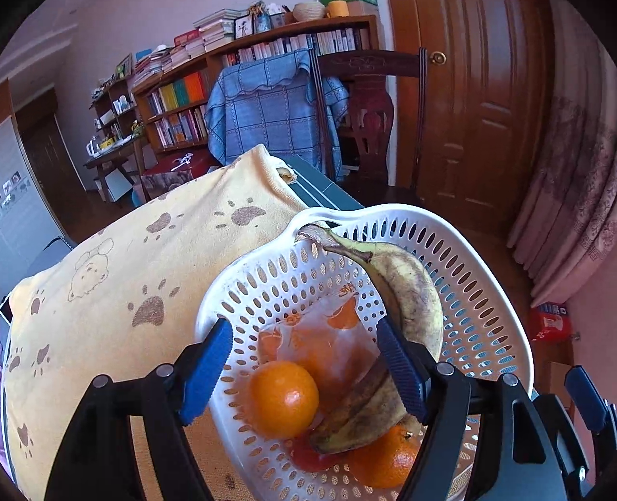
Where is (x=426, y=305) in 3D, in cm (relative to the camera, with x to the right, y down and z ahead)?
(5.9, 2.7, 11.0)

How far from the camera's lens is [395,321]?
114 mm

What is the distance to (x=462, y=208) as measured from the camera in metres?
1.187

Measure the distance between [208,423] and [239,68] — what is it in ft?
3.628

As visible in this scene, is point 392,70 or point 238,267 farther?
point 392,70

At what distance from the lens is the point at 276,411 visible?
92 mm

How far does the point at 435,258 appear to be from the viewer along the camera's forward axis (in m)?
0.146

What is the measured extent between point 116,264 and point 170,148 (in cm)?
156.4

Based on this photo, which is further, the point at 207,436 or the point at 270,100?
the point at 270,100

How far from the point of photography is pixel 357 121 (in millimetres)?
786

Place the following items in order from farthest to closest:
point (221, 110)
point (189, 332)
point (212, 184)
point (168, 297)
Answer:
1. point (221, 110)
2. point (212, 184)
3. point (168, 297)
4. point (189, 332)

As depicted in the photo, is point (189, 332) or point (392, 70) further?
point (392, 70)

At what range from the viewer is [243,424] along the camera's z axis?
0.331 feet

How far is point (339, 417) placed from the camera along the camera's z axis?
0.302ft

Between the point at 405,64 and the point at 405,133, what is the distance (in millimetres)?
507

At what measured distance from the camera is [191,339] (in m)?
0.190

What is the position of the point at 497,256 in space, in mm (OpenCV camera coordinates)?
(1040, 25, 1049)

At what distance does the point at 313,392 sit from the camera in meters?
0.103

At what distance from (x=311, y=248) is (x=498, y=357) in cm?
14.0

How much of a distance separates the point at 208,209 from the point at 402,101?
3.560ft

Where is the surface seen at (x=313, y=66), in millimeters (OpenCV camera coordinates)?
(21, -630, 662)

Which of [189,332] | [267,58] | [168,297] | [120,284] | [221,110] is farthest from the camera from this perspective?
[221,110]

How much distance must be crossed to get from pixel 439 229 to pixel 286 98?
2.904ft
